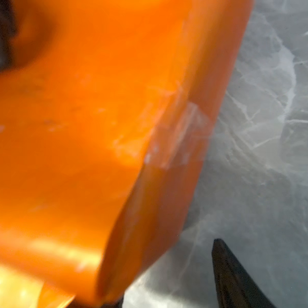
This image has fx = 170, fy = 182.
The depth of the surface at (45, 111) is 5.4cm.
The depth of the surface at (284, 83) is 11.2cm.
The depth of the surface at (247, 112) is 11.6cm.
